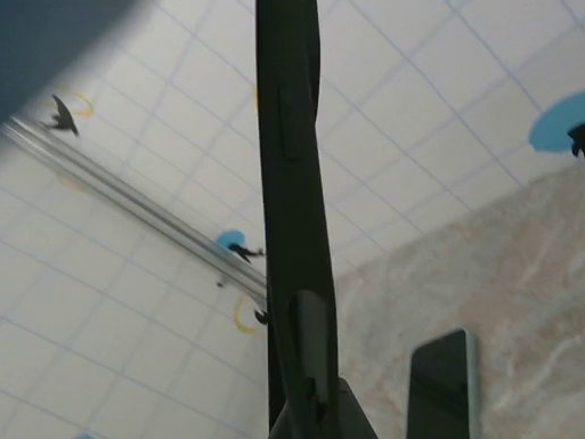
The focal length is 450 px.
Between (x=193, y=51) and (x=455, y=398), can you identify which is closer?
(x=455, y=398)

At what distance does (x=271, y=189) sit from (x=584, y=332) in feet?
1.115

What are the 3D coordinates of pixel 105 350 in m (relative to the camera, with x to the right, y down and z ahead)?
(-0.276, 0.194, 0.662)

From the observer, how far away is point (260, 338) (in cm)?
80.8

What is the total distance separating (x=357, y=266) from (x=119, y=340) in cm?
38.1

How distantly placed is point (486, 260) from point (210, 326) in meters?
0.484

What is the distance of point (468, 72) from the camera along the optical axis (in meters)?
0.429

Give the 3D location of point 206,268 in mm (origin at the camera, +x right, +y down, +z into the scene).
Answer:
(-152, 88, 804)

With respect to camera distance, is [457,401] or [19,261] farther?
[19,261]

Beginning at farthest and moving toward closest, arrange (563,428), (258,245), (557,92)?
(258,245), (557,92), (563,428)

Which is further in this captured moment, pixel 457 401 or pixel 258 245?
pixel 258 245

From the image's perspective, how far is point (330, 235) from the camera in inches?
26.76

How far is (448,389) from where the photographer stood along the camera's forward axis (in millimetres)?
375

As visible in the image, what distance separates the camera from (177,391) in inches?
27.21

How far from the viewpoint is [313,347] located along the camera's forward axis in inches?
2.50

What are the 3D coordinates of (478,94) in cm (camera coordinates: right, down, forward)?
(18.5, -12.5, 44.0)

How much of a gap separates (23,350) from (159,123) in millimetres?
359

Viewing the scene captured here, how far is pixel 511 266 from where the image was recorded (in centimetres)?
41.9

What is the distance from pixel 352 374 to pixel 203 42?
1.378ft

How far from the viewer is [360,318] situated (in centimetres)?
59.1

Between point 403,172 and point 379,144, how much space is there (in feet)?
0.161

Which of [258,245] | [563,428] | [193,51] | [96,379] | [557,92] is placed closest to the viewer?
[563,428]

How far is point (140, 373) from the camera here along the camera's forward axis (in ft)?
2.211
